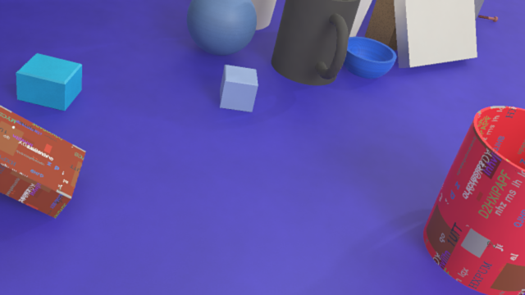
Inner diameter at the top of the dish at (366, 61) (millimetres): 52
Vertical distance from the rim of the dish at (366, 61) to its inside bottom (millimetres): 22
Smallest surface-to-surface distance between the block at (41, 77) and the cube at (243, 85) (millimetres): 115
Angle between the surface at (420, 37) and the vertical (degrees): 32
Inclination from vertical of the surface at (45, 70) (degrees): 90
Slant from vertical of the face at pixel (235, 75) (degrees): 90
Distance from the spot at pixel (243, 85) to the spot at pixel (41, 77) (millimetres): 159
